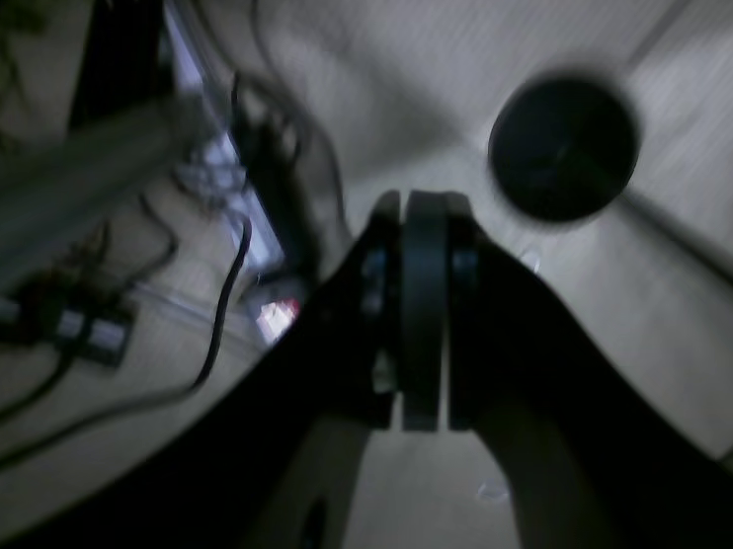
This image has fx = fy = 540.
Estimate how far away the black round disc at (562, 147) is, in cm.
76.0
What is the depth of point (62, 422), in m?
0.893
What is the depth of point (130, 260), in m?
0.790
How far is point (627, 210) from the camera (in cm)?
84.5
